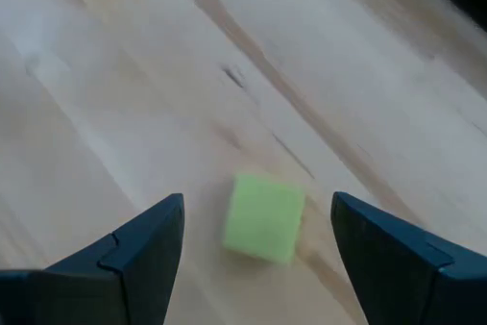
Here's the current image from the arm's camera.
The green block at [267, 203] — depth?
About 13.0 cm from the camera.
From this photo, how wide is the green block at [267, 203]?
About 2.9 cm, judging by the image.
